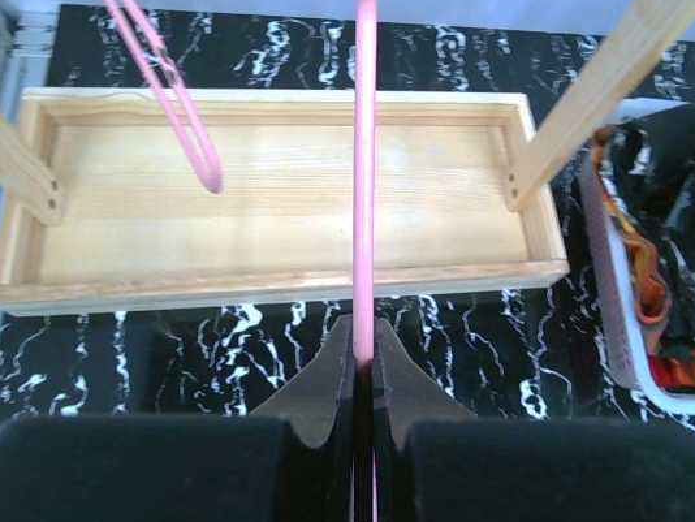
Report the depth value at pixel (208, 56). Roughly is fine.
652 millimetres.
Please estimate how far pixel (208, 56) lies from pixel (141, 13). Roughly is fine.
99 millimetres.
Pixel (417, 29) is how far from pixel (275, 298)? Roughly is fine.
438 millimetres.
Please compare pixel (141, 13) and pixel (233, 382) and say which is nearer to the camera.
Pixel (233, 382).
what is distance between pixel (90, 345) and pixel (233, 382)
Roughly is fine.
145 millimetres.
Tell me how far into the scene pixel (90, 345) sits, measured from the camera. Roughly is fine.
511 millimetres.
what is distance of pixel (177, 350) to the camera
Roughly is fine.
517 millimetres.
